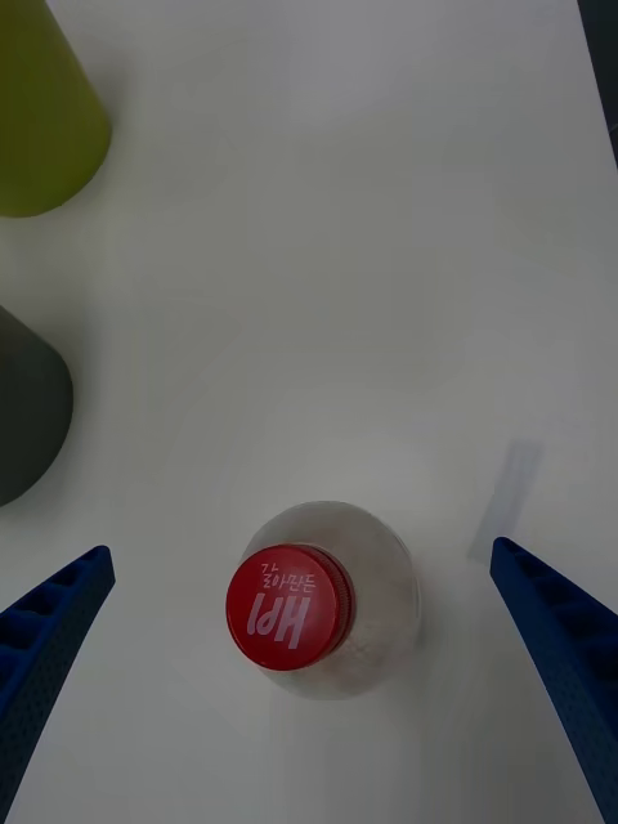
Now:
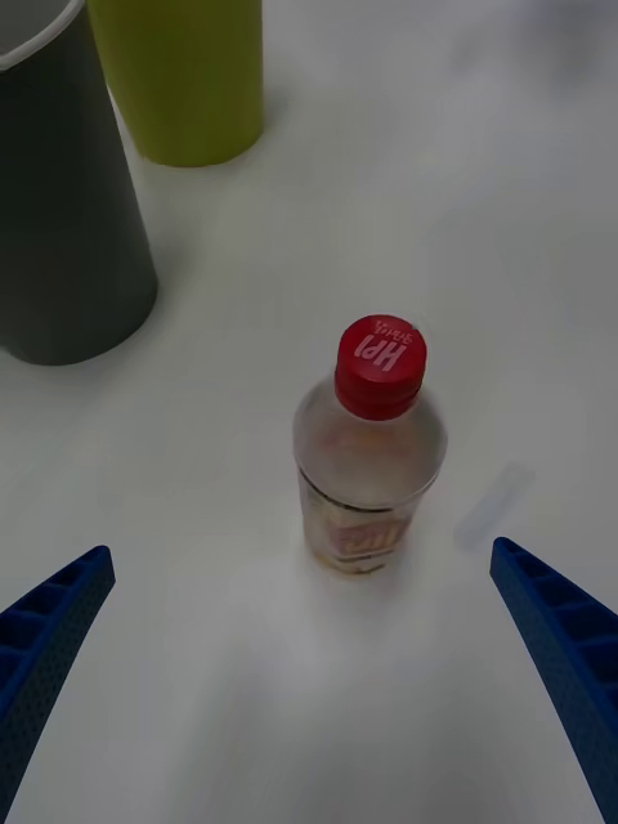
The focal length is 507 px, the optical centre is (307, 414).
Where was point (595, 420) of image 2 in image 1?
[587, 361]
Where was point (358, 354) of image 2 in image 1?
[253, 630]
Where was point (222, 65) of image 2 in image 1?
[19, 87]
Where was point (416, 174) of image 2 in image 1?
[297, 118]
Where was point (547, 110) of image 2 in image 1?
out of view
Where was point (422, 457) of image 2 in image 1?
[392, 634]
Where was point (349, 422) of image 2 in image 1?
hidden
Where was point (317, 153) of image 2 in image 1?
[179, 136]
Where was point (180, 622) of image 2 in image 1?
[225, 746]
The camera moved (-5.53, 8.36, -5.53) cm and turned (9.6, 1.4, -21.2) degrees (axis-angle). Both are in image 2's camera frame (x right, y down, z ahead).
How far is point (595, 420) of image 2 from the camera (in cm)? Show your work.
Same point in image 1: (587, 361)
Lens distortion: small
With the camera's turn undone = (587, 361) rotated by (-9.6, -1.4, 21.2) degrees = (560, 547)
Parallax in y = 547 - 420 = 127 px
Pixels from centre = 547 - 414 = 133 px
Depth = (focal length × move down - pixels from centre × move ahead) / parallax = (507 × 8.36 - 133 × (-5.53)) / 127 = (4238.52 - (-735.49)) / 127 = 4974.01 / 127 = 39.2 cm
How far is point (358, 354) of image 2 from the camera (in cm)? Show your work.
Same point in image 1: (253, 630)
Lens distortion: small
With the camera's turn undone = (253, 630) rotated by (-9.6, -1.4, 21.2) degrees = (137, 697)
Parallax in y = 697 - 354 = 343 px
Pixels from centre = 697 - 414 = 283 px
Depth = (focal length × move down - pixels from centre × move ahead) / parallax = (507 × 8.36 - 283 × (-5.53)) / 343 = (4238.52 - (-1564.99)) / 343 = 5803.51 / 343 = 16.9 cm
